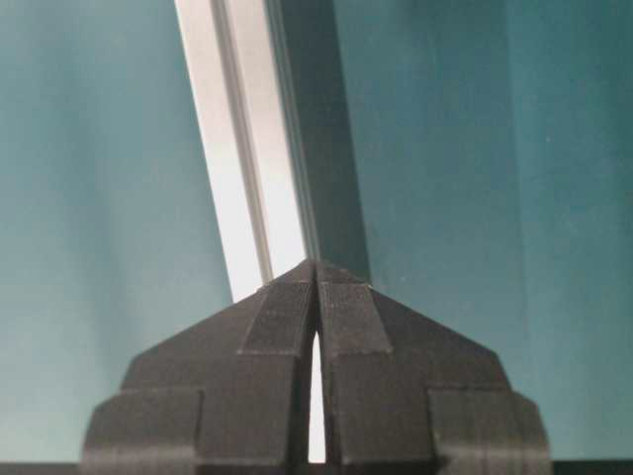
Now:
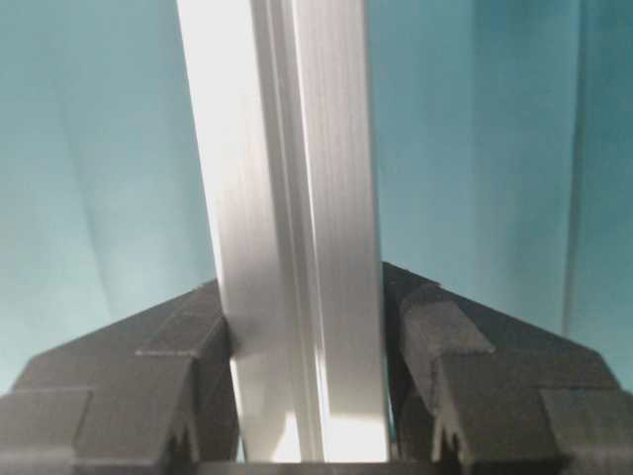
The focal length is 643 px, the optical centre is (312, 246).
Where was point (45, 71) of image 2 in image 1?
out of view
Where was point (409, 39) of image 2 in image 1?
[408, 87]
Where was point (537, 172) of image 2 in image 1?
[615, 272]
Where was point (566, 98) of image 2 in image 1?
out of view
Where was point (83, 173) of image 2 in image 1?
out of view
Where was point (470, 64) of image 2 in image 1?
[502, 119]
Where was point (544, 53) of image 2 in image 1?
[614, 95]
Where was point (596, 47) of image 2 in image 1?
out of view
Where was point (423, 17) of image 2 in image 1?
[426, 53]
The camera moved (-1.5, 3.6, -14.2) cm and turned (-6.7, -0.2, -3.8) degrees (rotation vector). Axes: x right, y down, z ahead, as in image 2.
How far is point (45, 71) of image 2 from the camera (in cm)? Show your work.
In image 1: out of view, so can't triangulate
Depth by eye: about 39.3 cm
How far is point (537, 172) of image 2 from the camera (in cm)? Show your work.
In image 1: (615, 272)
Lens distortion: small
Without the rotation = (615, 272) rotated by (6.7, 0.2, 3.8) degrees = (618, 217)
Disparity in x = 618 - 537 = 81 px
Pixels from centre = 618 - 312 = 306 px
Depth = (focal length * move right - pixels from centre * move ahead) / disparity = (643 * (-1.5) - 306 * (-14.2)) / 81 = (-964.5 - (-4345.2)) / 81 = 3380.7 / 81 = 41.7 cm
